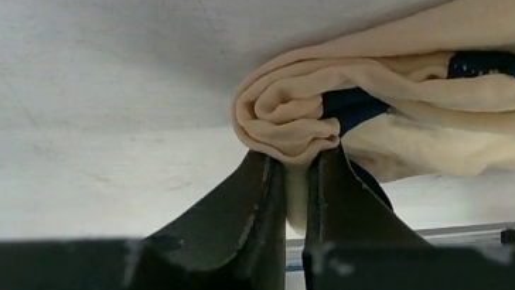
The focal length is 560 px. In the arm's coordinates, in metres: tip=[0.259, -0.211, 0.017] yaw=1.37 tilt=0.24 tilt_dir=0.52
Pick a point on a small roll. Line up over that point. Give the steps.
Small roll: pixel (286, 112)
Spot straight below the gripper: (303, 108)
Error right in the picture: about -0.004 m
Error up in the picture: about 0.022 m
Picture right, in the arm's axes = (cos(yaw), sin(yaw)) = (cos(1.37), sin(1.37)) = (0.199, 0.980)
Picture up, in the arm's axes = (-sin(yaw), cos(yaw)) = (-0.980, 0.199)
Move = error right * picture right + error up * picture up = -0.004 * (0.199, 0.980) + 0.022 * (-0.980, 0.199) = (-0.022, 0.000) m
Goal = tip + move = (0.259, -0.211) + (-0.022, 0.000) = (0.237, -0.211) m
Length of the move = sqrt((-0.022)^2 + 0.000^2) = 0.022 m
Lined up already (within 0.02 m)? 0.022 >= 0.02, so no
